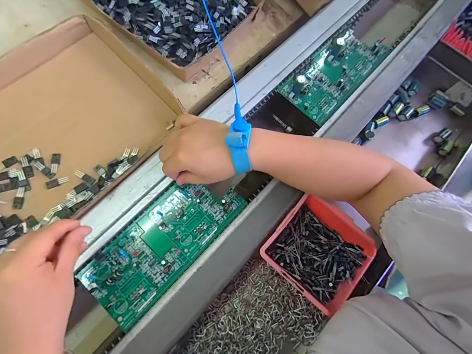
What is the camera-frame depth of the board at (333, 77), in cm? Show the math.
Edge pixels: (381, 38), (307, 116)
Actual size parallel to the image plane ≈ 18.5 cm
Apparent size = sqrt((381 - 307)^2 + (116 - 38)^2) = 108 px
Focal length ≈ 240 px
Depth = focal length * actual size / apparent size = 240 * 18.5 / 108 = 41.1 cm
